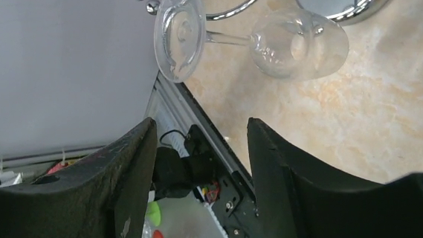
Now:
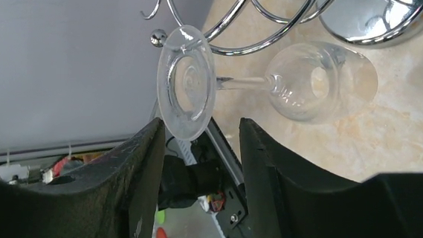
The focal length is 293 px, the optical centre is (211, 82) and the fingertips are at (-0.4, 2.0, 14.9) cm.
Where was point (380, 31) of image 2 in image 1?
[350, 8]
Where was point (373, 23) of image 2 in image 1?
[344, 2]
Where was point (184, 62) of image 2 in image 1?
[179, 16]
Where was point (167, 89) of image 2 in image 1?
[163, 44]
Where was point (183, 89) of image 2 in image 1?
[177, 41]
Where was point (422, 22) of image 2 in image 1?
out of view
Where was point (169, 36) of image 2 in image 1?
out of view
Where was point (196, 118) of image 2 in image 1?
[190, 60]
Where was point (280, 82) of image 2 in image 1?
[262, 41]
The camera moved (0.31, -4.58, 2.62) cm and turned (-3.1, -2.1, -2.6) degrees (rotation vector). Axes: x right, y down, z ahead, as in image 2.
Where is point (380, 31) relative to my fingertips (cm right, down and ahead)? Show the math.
Match in image 1: (350, 8)
Lens distortion: small
Corrected for the turn = (350, 8) rotated by (3.1, 2.1, 2.6) degrees = (369, -4)
Shift in y = -4 - 31 = -35 px
Pixels from centre = -4 - 82 = -86 px
Depth = (focal length * move down - pixels from centre * move ahead) / shift = (293 * (-4.58) - (-86) * 2.62) / (-35) = (-1341.94 - (-225.32)) / (-35) = -1116.62 / (-35) = 31.9 cm
Right of the camera ~ 18.7 cm
Down from the camera ~ -5.7 cm
Offset = (right, down, depth) - fingertips = (18.7, -5.7, 31.9) - (-0.4, 2.0, 14.9) = (19.1, -7.7, 17.0) cm
Would closing now pinch that exact spot? no
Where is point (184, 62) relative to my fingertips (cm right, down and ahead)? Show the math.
Match in image 1: (179, 16)
Lens distortion: small
Corrected for the turn = (179, 16) rotated by (3.1, 2.1, 2.6) degrees = (193, -2)
Shift in y = -2 - 62 = -64 px
Pixels from centre = -2 - 82 = -84 px
Depth = (focal length * move down - pixels from centre * move ahead) / shift = (293 * (-4.58) - (-84) * 2.62) / (-64) = (-1341.94 - (-220.08)) / (-64) = -1121.86 / (-64) = 17.5 cm
Right of the camera = (x - centre x) * depth / focal length = (184 - 211) * 17.5 / 293 = -1.6 cm
Down from the camera = (y - centre y) * depth / focal length = (62 - 82) * 17.5 / 293 = -1.2 cm
Offset = (right, down, depth) - fingertips = (-1.6, -1.2, 17.5) - (-0.4, 2.0, 14.9) = (-1.2, -3.2, 2.6) cm
Would closing now pinch that exact spot? no
